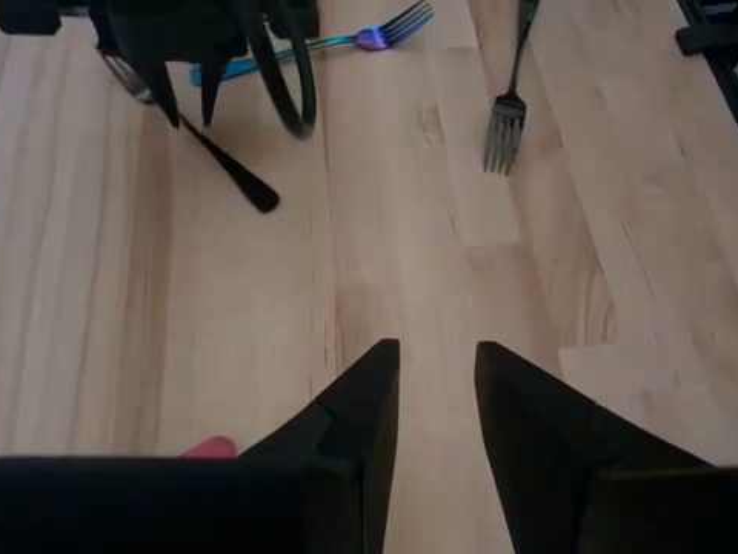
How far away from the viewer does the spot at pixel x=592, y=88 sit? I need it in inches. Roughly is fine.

16 inches or so.

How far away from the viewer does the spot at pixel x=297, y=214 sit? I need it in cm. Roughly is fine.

Roughly 36 centimeters.

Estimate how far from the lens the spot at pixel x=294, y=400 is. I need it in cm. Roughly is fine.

It's roughly 31 centimeters from the lens.

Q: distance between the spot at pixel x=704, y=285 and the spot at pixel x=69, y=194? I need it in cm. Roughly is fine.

The distance is about 46 centimeters.

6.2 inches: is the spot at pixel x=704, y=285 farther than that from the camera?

yes

